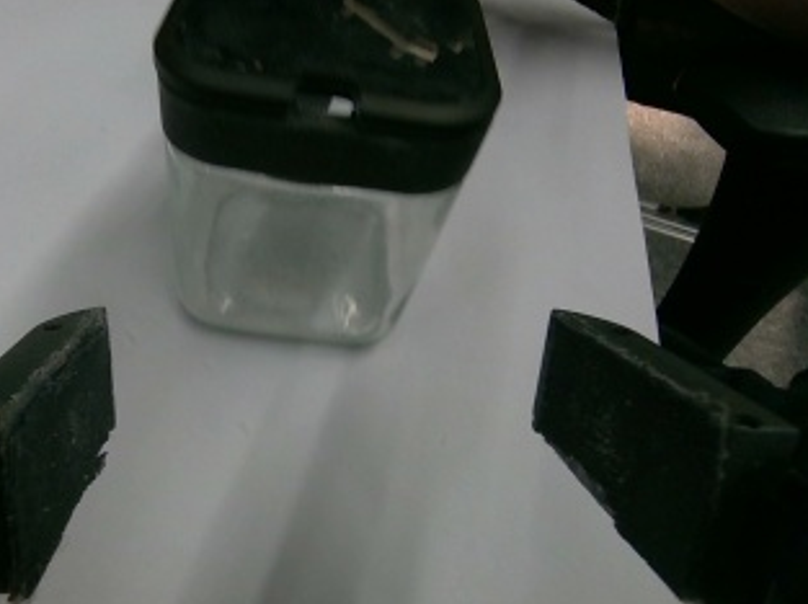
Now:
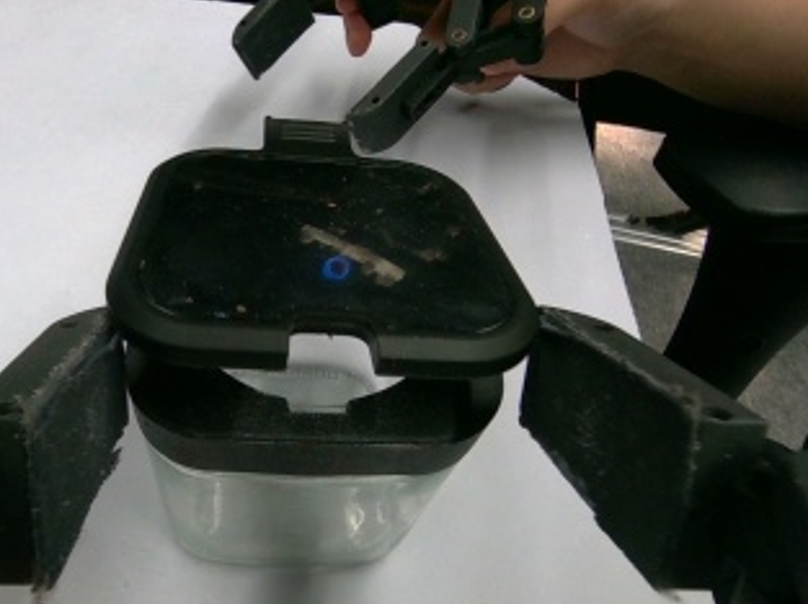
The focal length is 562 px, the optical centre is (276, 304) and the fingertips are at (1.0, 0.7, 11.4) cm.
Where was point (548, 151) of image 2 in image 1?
[578, 68]
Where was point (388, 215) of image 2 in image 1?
[400, 9]
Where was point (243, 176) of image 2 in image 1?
out of view
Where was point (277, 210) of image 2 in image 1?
out of view
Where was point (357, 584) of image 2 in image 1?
[351, 367]
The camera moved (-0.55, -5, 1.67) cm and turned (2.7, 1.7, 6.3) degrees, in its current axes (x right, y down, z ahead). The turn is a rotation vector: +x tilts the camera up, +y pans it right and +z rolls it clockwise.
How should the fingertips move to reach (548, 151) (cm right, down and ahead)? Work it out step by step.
Match in image 1: (578, 68)
Lens distortion: small
Corrected for the turn = (578, 68) rotated by (-2.7, -1.7, -6.3) degrees = (526, 72)
Disparity in y = 72 - 151 = -79 px
Pixels from centre = 72 - 304 = -232 px
Depth = (focal length × move down - pixels from centre × move ahead) / disparity = (562 × (-5) - (-232) × 1.67) / (-79) = (-2810 - (-387.44)) / (-79) = -2422.56 / (-79) = 30.7 cm
Right of the camera ≈ 14.9 cm
Down from the camera ≈ -8.5 cm
From the fingertips = (right, down, depth) - fingertips = (14.9, -8.5, 30.7) - (1.0, 0.7, 11.4) = (13.9, -9.2, 19.3) cm
Would closing now pinch that exact spot? no
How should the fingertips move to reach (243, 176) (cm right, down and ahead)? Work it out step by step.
Match in image 1: out of view, so can't triangulate
Depth by eye ≈ 12.0 cm
Right of the camera = (x - centre x) × depth / focal length = (243 - 276) × 12.0 / 562 = -0.7 cm
Down from the camera = (y - centre y) × depth / focal length = (176 - 304) × 12.0 / 562 = -2.7 cm
From the fingertips = (right, down, depth) - fingertips = (-0.7, -2.7, 12.0) - (1.0, 0.7, 11.4) = (-1.7, -3.4, 0.6) cm
Would closing now pinch that exact spot? no
